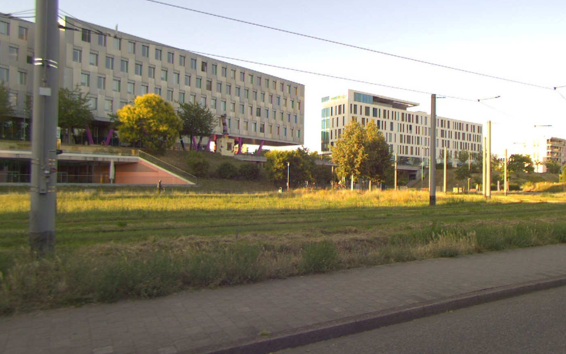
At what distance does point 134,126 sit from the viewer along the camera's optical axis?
6000 cm

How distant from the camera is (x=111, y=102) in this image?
73654 millimetres

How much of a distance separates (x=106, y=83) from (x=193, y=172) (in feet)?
90.3

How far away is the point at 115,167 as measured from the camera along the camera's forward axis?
203ft

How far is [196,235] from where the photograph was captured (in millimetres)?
8486

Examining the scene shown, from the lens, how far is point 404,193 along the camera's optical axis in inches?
1151

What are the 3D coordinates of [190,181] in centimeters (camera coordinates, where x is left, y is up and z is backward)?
(1307, -61, -5691)

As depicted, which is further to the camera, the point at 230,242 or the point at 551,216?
the point at 551,216

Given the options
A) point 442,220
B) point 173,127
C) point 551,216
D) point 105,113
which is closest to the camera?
point 442,220

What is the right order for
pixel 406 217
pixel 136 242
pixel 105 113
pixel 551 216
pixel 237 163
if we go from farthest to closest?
pixel 105 113
pixel 237 163
pixel 551 216
pixel 406 217
pixel 136 242

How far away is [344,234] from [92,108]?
235ft

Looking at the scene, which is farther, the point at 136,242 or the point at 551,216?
the point at 551,216

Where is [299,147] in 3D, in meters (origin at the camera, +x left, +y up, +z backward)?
(-3.35, 5.69, -79.55)

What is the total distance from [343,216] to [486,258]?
6416 mm

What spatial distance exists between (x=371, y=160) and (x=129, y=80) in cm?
4865

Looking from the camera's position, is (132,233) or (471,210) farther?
(471,210)

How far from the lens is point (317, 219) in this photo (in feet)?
40.4

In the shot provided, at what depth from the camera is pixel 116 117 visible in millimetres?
67508

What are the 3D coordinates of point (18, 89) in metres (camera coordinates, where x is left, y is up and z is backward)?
(44.90, 14.28, -69.68)

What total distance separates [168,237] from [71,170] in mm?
58163

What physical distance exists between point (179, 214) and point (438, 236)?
893 cm

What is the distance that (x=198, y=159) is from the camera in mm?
60562

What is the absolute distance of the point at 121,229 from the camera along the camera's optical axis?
976 cm
